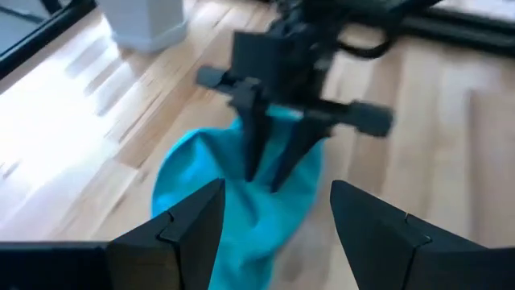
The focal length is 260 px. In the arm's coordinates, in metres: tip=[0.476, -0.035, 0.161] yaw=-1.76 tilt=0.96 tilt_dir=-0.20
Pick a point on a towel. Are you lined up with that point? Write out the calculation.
Towel: at (265, 214)
Going straight down, the gripper lands at: (270, 266)
Error right in the image ≈ -0.003 m
Error up in the image ≈ 0.044 m
Image right, in the arm's axes = (cos(yaw), sin(yaw)) = (cos(-1.76), sin(-1.76)) = (-0.188, -0.982)
Image up, in the arm's axes = (-sin(yaw), cos(yaw)) = (0.982, -0.188)
Move = error right × image right + error up × image up = -0.003 × (-0.188, -0.982) + 0.044 × (0.982, -0.188) = (0.044, -0.005) m
Target = tip + move = (0.476, -0.035) + (0.044, -0.005) = (0.520, -0.040) m
Length of the move = √(0.044² + (-0.005)²) = 0.044 m
Lined up (within 0.02 m)? 0.044 ≥ 0.02, so no
